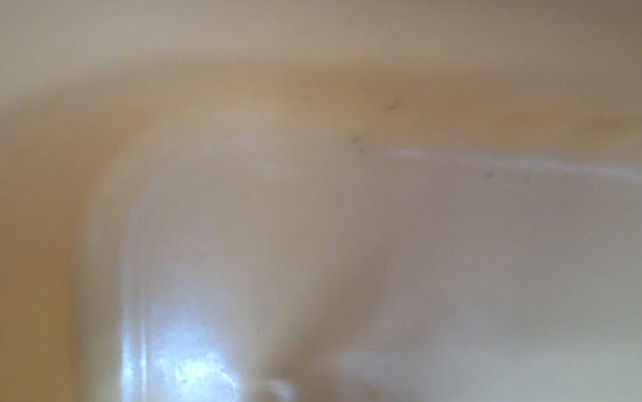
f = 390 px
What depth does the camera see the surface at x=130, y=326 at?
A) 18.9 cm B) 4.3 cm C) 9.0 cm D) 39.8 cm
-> C
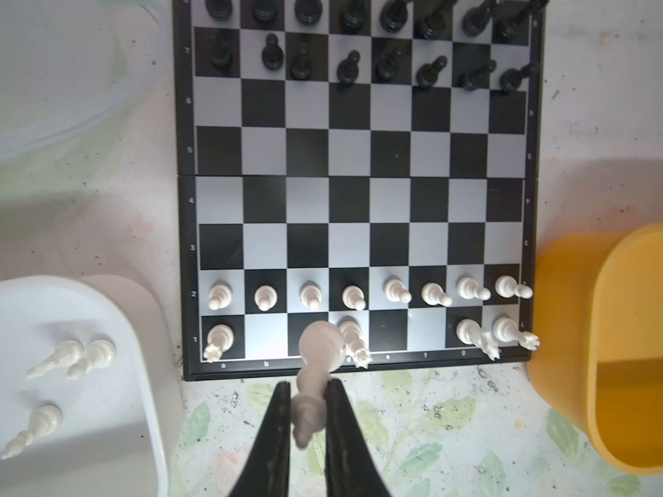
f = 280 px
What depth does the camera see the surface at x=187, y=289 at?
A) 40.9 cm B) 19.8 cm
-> B
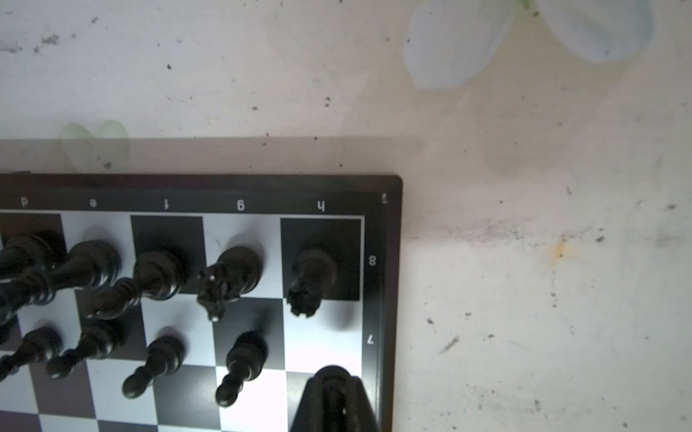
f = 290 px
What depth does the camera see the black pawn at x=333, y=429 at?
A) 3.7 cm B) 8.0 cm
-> B
